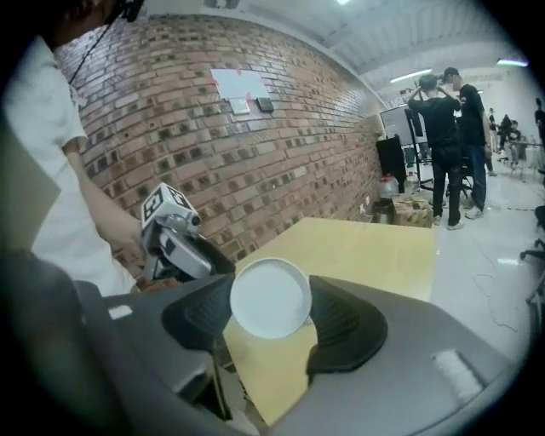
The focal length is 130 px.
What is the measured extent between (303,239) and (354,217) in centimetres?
94.4

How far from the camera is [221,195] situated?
1.705ft

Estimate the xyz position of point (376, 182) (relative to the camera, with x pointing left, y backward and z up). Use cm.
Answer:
(-157.9, -161.6, 44.0)

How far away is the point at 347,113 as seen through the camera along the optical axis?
112.4 cm

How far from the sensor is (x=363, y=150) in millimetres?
1323

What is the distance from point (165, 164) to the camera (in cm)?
39.2

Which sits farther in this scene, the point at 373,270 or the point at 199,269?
the point at 373,270

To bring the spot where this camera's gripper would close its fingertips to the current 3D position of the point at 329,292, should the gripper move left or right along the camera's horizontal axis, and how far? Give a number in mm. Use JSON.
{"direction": "right", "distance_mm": 42}

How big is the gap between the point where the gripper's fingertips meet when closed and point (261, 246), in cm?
54.0

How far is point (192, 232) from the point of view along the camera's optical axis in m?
0.212

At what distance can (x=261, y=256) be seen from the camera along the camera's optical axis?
0.540m

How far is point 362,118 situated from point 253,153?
194.1 centimetres

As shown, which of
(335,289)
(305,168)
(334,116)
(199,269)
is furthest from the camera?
(334,116)

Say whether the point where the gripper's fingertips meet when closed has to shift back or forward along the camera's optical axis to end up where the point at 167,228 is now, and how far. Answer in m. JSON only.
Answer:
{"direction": "forward", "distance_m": 0.051}

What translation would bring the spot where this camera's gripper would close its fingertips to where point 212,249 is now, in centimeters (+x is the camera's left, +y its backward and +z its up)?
(9.6, -9.9, -1.3)

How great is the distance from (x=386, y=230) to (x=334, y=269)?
0.246 meters

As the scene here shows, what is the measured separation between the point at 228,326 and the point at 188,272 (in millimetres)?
256

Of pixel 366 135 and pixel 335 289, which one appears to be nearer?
pixel 335 289

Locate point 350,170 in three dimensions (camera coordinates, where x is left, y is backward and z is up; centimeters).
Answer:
(-75.7, -111.1, 39.9)

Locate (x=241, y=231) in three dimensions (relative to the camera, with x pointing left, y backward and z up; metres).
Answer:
(0.141, -0.572, -0.088)

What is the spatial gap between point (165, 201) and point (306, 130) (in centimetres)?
90.1

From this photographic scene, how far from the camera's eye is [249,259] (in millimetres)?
556

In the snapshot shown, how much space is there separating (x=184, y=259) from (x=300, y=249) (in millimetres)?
422

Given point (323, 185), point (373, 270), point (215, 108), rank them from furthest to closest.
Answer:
point (323, 185) > point (215, 108) > point (373, 270)

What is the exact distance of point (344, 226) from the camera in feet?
1.645

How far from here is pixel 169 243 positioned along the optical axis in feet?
0.471
